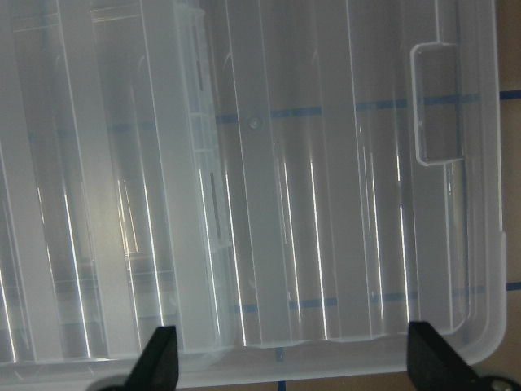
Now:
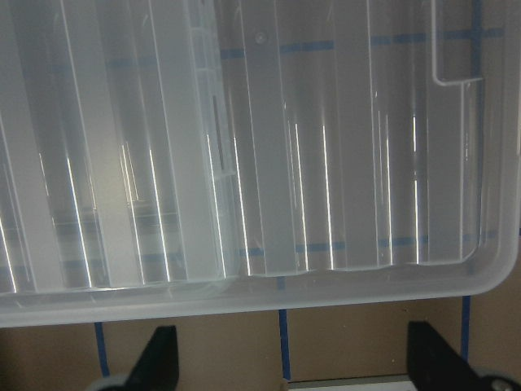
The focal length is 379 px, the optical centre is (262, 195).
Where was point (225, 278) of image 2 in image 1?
[221, 348]
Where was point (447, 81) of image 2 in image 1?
[430, 161]
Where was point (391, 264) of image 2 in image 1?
[384, 334]
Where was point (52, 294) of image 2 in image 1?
[51, 363]
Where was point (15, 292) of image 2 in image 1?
[14, 362]
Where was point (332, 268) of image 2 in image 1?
[326, 338]
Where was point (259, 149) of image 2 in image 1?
[254, 223]
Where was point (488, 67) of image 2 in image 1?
[468, 148]
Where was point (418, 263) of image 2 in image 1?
hidden
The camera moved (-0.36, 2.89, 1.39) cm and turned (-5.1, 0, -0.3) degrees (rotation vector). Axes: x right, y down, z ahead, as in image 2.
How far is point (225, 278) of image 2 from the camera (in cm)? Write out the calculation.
Match in image 1: (221, 348)
Lens distortion: small
Corrected for the turn = (221, 348) rotated by (5.1, 0, 0.3) degrees = (222, 310)
Shift in y = 310 - 278 = 32 px
Pixels from centre = 310 - 195 = 115 px
Depth = (focal length * move down - pixels from centre * move ahead) / shift = (379 * 2.89 - 115 * 1.39) / 32 = (1095.31 - 159.85) / 32 = 935.46 / 32 = 29.2 cm
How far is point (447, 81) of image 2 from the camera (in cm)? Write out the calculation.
Match in image 1: (430, 161)
Lens distortion: small
Corrected for the turn = (430, 161) rotated by (5.1, 0, 0.3) degrees = (432, 128)
Shift in y = 128 - 81 = 47 px
Pixels from centre = 128 - 195 = -67 px
Depth = (focal length * move down - pixels from centre * move ahead) / shift = (379 * 2.89 - (-67) * 1.39) / 47 = (1095.31 - (-93.13)) / 47 = 1188.44 / 47 = 25.3 cm
